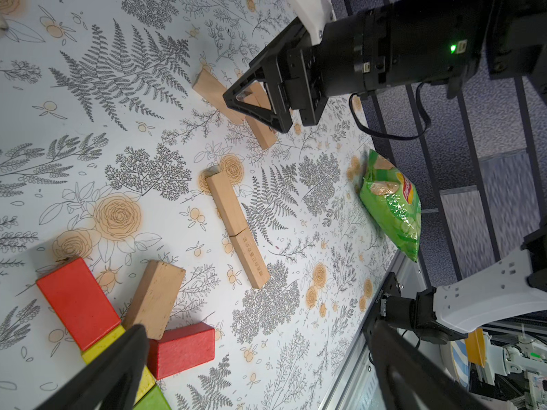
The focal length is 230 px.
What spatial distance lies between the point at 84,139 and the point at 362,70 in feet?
0.819

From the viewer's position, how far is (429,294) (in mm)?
506

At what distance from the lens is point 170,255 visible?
9.43 inches

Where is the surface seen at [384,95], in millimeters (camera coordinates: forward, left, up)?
(676, -310, 289)

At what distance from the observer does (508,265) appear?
382mm

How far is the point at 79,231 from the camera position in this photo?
0.613 feet

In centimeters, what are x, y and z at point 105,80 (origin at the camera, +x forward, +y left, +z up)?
(21.5, 16.7, 11.6)

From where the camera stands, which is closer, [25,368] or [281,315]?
[25,368]

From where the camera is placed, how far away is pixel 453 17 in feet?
0.527

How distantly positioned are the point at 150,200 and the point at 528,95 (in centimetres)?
74.7

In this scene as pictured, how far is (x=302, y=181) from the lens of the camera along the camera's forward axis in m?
0.417

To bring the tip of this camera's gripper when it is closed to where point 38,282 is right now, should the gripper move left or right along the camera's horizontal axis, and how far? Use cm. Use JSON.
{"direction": "left", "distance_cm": 15.6}

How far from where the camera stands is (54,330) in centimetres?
16.8

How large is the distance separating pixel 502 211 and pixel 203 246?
0.743 meters

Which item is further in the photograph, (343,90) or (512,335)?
(512,335)

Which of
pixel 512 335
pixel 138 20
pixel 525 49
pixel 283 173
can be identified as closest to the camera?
pixel 525 49

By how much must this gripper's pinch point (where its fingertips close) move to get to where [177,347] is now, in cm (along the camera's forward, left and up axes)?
(11.2, 8.1, -7.4)

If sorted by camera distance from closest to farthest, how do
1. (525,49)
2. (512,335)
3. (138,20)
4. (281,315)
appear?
(525,49)
(138,20)
(281,315)
(512,335)

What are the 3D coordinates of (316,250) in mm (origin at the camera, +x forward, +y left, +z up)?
(420, -75, -76)

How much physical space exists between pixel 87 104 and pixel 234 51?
22.1 cm

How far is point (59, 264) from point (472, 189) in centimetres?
83.5

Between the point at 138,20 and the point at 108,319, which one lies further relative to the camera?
the point at 138,20

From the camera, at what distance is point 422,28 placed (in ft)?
0.553

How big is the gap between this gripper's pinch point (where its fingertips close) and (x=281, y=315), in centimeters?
26.6

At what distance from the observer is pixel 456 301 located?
44.1 centimetres

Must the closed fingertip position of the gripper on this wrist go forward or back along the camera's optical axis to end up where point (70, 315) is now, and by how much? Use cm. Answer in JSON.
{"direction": "forward", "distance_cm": 6.1}

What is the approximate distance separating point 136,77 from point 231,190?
0.510 ft
